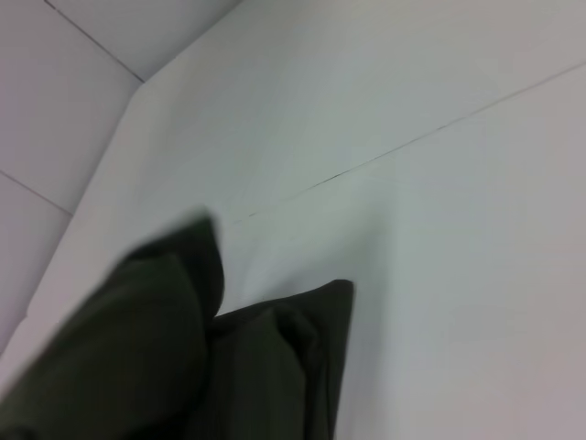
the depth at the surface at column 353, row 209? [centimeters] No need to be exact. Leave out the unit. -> 46
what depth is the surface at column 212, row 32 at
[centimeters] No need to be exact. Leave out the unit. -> 110
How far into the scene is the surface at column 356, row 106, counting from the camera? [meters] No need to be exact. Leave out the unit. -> 0.55
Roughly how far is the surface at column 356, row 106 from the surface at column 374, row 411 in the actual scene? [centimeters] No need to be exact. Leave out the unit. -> 31
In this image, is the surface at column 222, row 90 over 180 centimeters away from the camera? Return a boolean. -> false
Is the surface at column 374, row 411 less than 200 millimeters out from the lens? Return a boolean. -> false
